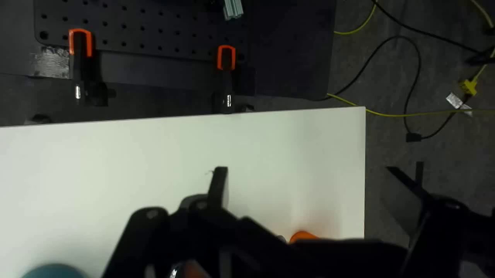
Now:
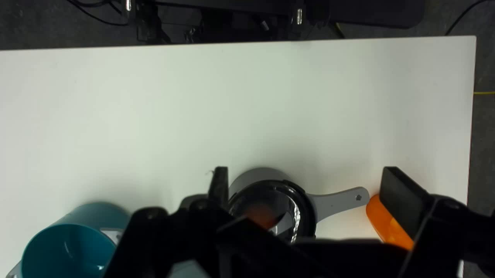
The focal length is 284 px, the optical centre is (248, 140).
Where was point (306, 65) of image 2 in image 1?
[237, 134]
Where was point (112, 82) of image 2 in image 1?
[62, 156]
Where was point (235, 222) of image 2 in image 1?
on the gripper
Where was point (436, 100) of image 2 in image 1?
[338, 155]
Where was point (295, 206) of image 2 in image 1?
hidden
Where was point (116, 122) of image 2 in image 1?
[67, 191]
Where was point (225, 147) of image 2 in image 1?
[170, 205]
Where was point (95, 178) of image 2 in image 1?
[47, 242]
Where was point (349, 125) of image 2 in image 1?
[273, 178]
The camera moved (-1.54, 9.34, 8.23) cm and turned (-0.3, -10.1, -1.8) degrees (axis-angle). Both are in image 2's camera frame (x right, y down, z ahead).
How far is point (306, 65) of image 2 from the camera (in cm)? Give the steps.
In image 1: (237, 134)
Lens distortion: small
Without the rotation = (237, 134) rotated by (0.3, 10.1, 1.8) degrees = (288, 133)
Parallax in y = 133 - 65 = 68 px
Pixels from centre = 133 - 140 = -7 px
Depth = (focal length · move down - pixels from centre · move ahead) / parallax = (284 · 9.34 - (-7) · 8.23) / 68 = (2652.56 - (-57.61)) / 68 = 2710.17 / 68 = 39.9 cm
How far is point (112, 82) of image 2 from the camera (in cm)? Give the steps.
In image 1: (62, 156)
Lens distortion: small
Without the rotation = (62, 156) rotated by (0.3, 10.1, 1.8) degrees = (126, 149)
Parallax in y = 149 - 82 = 67 px
Pixels from centre = 149 - 140 = 9 px
Depth = (focal length · move down - pixels from centre · move ahead) / parallax = (284 · 9.34 - 9 · 8.23) / 67 = (2652.56 - 74.07) / 67 = 2578.49 / 67 = 38.5 cm
